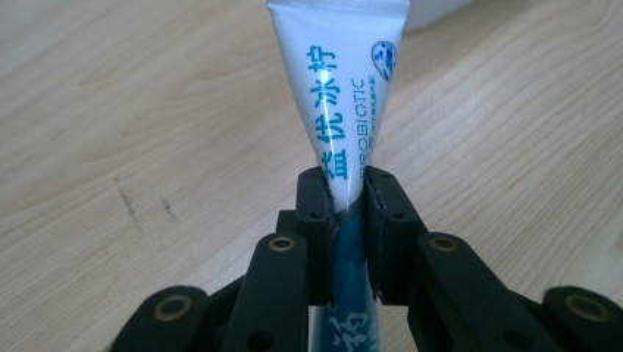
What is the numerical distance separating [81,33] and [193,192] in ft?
0.526

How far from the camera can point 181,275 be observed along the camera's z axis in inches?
7.19

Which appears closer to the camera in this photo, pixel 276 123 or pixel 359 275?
pixel 359 275

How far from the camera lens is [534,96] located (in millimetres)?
189

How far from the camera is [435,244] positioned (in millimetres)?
73

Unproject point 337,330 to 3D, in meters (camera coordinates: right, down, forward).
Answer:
(0.007, 0.043, 0.089)

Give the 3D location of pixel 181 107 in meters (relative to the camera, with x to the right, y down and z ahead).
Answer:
(-0.087, -0.046, 0.212)

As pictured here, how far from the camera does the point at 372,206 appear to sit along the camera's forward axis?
8.8 cm

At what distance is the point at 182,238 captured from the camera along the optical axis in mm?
188

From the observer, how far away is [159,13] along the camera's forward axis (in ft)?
0.772

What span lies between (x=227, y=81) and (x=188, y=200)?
8.3 cm

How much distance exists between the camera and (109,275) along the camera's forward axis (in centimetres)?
18.7

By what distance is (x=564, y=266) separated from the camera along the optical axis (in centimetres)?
16.3

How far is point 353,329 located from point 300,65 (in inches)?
2.99

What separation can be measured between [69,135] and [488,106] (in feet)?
0.893

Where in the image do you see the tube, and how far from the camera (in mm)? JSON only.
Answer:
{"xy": [344, 110], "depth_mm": 91}

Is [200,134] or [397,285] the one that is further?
[200,134]

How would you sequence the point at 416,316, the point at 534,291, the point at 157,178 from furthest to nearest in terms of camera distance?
the point at 157,178
the point at 534,291
the point at 416,316
